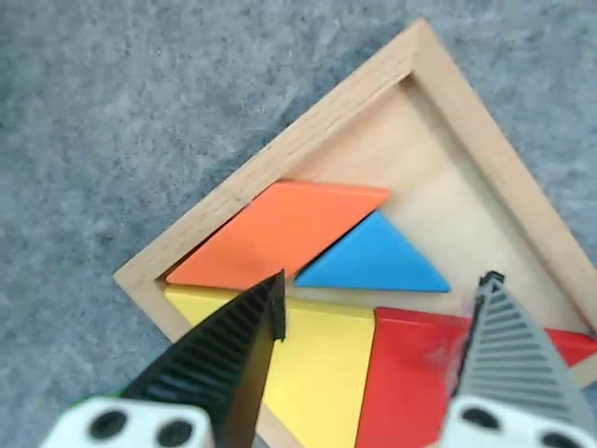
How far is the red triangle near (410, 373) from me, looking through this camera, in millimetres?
135

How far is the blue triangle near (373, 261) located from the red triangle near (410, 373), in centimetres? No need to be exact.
4

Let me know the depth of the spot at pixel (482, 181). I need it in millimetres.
125

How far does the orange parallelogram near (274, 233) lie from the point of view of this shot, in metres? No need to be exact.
0.13

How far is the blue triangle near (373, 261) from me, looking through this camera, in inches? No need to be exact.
5

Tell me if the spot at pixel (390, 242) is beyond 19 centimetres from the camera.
Nope.

